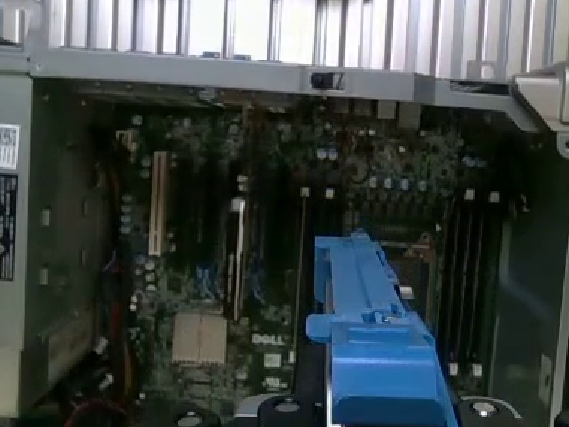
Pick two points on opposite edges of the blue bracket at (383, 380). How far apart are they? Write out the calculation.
True size ≈ 2.1 cm
Endpoints: (332, 390), (441, 371)
Size in the image = √((441 − 332)² + (390 − 371)²) = 111 px
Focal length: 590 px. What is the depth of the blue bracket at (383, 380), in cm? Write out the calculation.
Distance = focal length × true size / size in the image = 590 × 2.1 / 111 = 11.2 cm
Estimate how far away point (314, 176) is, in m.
0.498
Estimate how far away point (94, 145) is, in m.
0.451
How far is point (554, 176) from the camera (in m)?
0.394
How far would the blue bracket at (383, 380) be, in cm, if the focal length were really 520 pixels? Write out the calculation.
Distance = focal length × true size / size in the image = 520 × 2.1 / 111 = 9.8 cm
